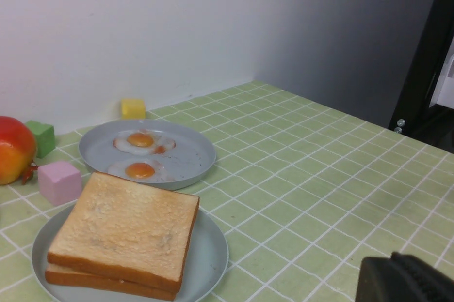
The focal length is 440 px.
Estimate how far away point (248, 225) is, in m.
0.551
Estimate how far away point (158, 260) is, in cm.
40.9
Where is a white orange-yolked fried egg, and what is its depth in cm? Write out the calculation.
Position in the image: (138, 142)
Edges: (113, 142), (175, 142)
Size in pixels = 175 − 113 = 62 px
Actual size ≈ 9.8 cm
Depth = focal length × actual size ÷ size in pixels = 440 × 9.8 ÷ 62 = 69.5 cm
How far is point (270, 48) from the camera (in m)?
1.014
